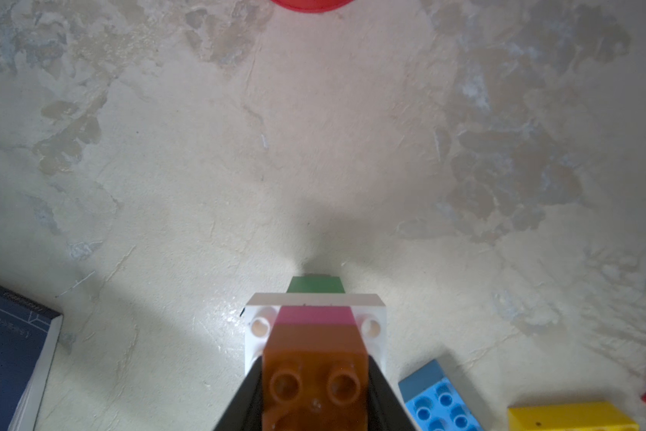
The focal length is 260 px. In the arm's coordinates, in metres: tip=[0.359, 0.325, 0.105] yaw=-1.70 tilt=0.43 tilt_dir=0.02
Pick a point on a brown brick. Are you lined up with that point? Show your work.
Brown brick: at (314, 393)
Going straight down, the gripper lands at: (317, 374)
Error right in the picture ≈ 0.000 m
Error up in the picture ≈ 0.001 m
Picture right, in the arm's axes = (cos(yaw), sin(yaw)) = (cos(-1.70), sin(-1.70)) = (-0.129, -0.992)
Picture up, in the arm's axes = (-sin(yaw), cos(yaw)) = (0.992, -0.129)
Move = error right * picture right + error up * picture up = 0.000 * (-0.129, -0.992) + 0.001 * (0.992, -0.129) = (0.001, 0.000) m
New position = tip + move = (0.359, 0.325) + (0.001, 0.000) = (0.360, 0.325) m
Length of the move = sqrt(0.001^2 + 0.000^2) = 0.001 m
Lined up (within 0.02 m)? 0.001 < 0.02, so yes
